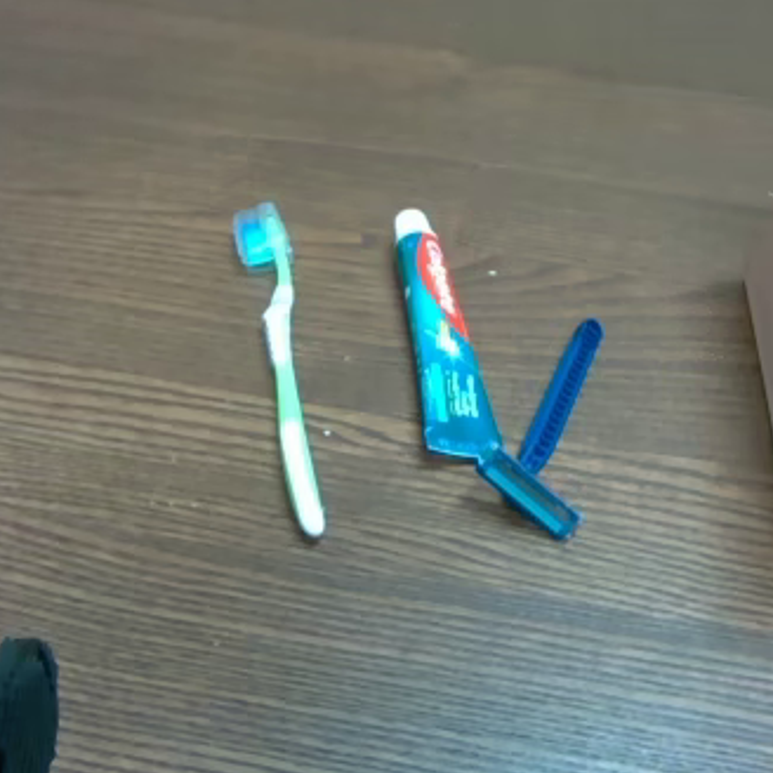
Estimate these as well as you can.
**Question:** Quick one: fingertip distance to the toothbrush?
**Answer:** ~31.0 cm

